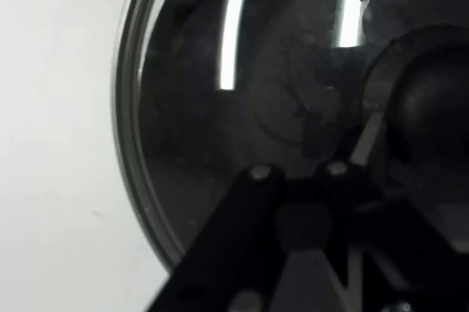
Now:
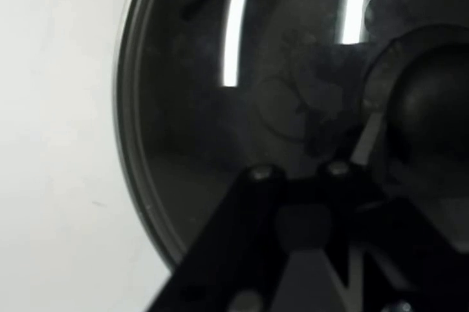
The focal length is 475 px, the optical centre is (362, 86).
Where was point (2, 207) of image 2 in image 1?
[5, 212]
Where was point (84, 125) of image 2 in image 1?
[84, 135]
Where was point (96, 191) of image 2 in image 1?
[94, 198]
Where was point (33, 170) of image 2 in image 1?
[35, 177]
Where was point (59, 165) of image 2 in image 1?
[60, 172]
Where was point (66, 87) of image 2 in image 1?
[68, 98]
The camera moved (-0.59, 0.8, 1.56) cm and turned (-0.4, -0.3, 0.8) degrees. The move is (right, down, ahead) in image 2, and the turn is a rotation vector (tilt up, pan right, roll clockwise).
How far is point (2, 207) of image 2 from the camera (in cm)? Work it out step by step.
Same point in image 1: (5, 212)
Lens distortion: small
With the camera's turn undone = (5, 212) rotated by (0.4, 0.3, -0.8) degrees = (11, 213)
Disparity in x = 11 - 2 = 9 px, too small to triangulate
Depth by eye ≈ 30.8 cm
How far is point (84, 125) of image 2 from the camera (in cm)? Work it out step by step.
Same point in image 1: (84, 135)
Lens distortion: small
With the camera's turn undone = (84, 135) rotated by (0.4, 0.3, -0.8) degrees = (88, 135)
Disparity in y = 135 - 125 = 10 px
Pixels from centre = 135 - 86 = 49 px
Depth = (focal length · move down - pixels from centre · move ahead) / disparity = (475 · 0.8 - 49 · 1.56) / 10 = (380 - 76.44) / 10 = 303.56 / 10 = 30.4 cm
